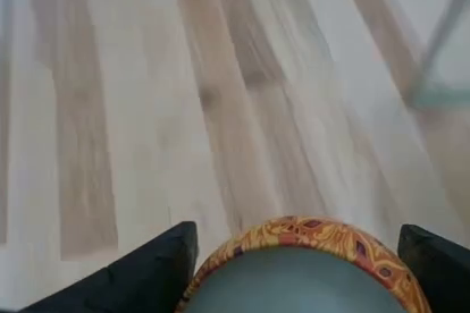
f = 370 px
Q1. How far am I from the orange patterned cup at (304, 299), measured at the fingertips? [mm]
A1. 32 millimeters

